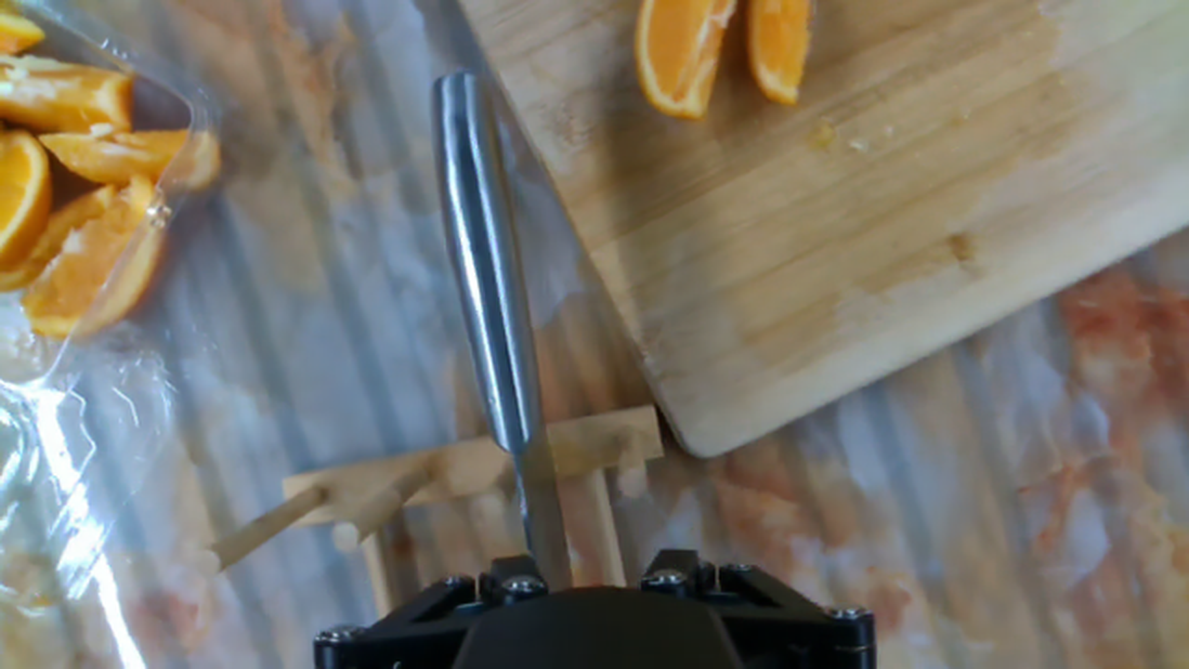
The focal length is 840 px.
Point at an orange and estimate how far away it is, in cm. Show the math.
Position in the image: (675, 64)
Edges: (638, 59), (718, 59)
Apparent span = 718 - 638 = 80 px
Real span: about 3.1 cm
Depth = focal length * real span / apparent span = 840 * 3.1 / 80 = 32.5 cm
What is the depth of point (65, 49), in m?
0.336
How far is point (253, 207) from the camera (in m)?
0.358
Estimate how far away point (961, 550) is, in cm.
35.7
